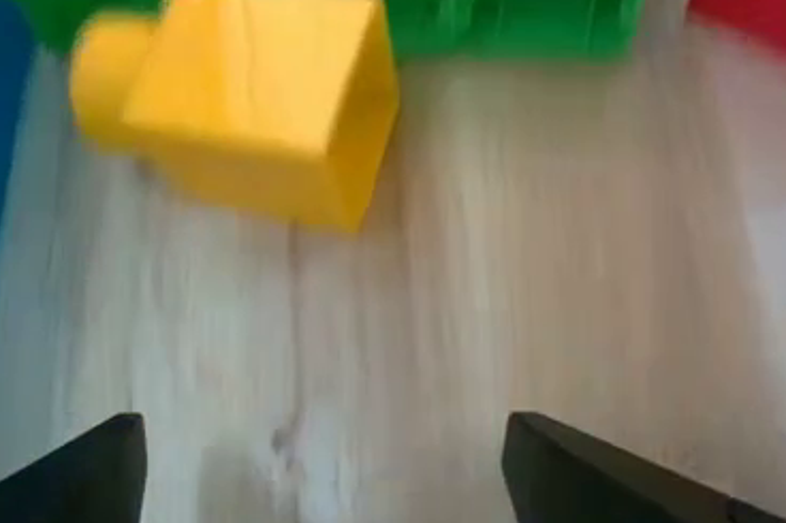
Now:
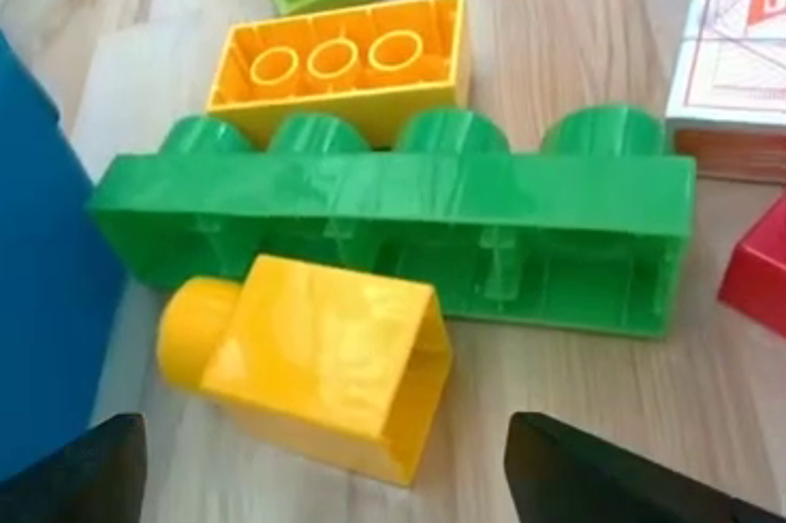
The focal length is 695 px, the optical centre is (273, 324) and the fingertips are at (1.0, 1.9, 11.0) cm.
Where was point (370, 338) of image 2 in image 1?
[311, 58]
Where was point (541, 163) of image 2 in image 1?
out of view
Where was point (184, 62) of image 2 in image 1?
out of view
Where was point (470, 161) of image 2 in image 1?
out of view
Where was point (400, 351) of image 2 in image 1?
[344, 72]
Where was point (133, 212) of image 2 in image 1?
out of view
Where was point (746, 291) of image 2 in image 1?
out of view
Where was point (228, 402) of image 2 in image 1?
[154, 145]
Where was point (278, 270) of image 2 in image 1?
out of view
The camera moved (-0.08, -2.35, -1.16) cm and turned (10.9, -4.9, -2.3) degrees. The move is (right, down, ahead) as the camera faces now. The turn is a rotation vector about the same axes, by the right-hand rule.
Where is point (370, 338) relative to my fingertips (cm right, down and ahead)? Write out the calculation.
Match in image 1: (311, 58)
Lens distortion: small
With the camera's turn undone = (311, 58) rotated by (-10.9, 4.9, 2.3) degrees = (375, 202)
Parallax in y = 202 − 338 = -136 px
Pixels from centre = 202 − 324 = -122 px
Depth = (focal length × move down − pixels from centre × move ahead) ÷ parallax = (695 × (-2.35) − (-122) × (-1.16)) ÷ (-136) = (-1633.25 − 141.52) ÷ (-136) = -1774.77 ÷ (-136) = 13.0 cm
Right of the camera = (x − centre x) × depth ÷ focal length = (370 − 273) × 13.0 ÷ 695 = 1.8 cm
Down from the camera = (y − centre y) × depth ÷ focal length = (338 − 324) × 13.0 ÷ 695 = 0.3 cm
From the fingertips = (right, down, depth) − fingertips = (1.8, 0.3, 13.0) − (1.0, 1.9, 11.0) = (0.8, -1.6, 2.0) cm
Between the fingers? no
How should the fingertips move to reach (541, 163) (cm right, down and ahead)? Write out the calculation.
Match in image 1: out of view, so can't triangulate
Depth by eye ≈ 13.1 cm
Right of the camera = (x − centre x) × depth ÷ focal length = (541 − 273) × 13.1 ÷ 695 = 5.1 cm
Down from the camera = (y − centre y) × depth ÷ focal length = (163 − 324) × 13.1 ÷ 695 = -3.0 cm
From the fingertips = (right, down, depth) − fingertips = (5.1, -3.0, 13.1) − (1.0, 1.9, 11.0) = (4.1, -4.9, 2.1) cm
Between the fingers? no
